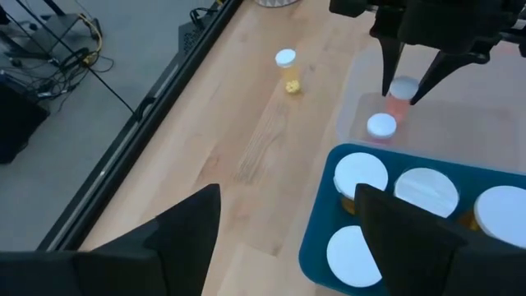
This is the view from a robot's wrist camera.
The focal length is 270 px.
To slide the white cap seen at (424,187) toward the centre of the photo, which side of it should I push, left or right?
right

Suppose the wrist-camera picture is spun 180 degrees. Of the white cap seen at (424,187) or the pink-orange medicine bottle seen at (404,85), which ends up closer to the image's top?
the white cap

